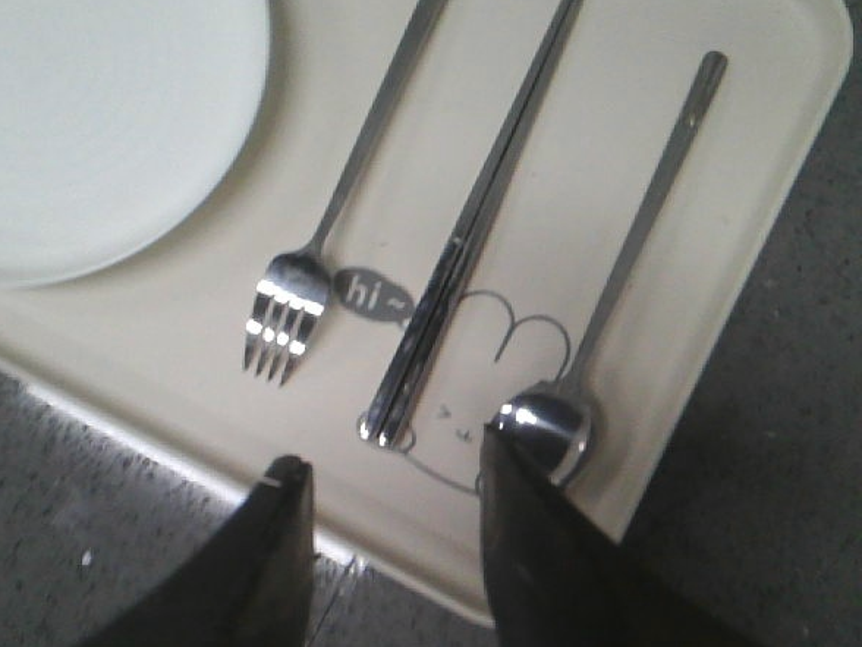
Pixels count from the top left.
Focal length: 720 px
How far is the plate at (91, 100) laterally from where the fingertips are?
(a) 11.7cm right
(b) 11.7cm left
b
sideways offset the tray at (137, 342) vs gripper
(a) 9.7cm left
(b) 9.7cm right
a
How far ahead of the fingertips, along the approach axis, is the spoon?
(a) 21.5cm
(b) 11.9cm
(c) 38.7cm
(d) 69.8cm
b
How far would my fingertips travel in a straight line to get to the fork?
(a) 15.1cm
(b) 8.8cm
a
Is the tool tip left of the spoon?
(a) No
(b) Yes
b
how far up or down should you move the gripper, in its own frame, to line up on the plate at (91, 100)?
(a) 4.7cm down
(b) 4.7cm up
b
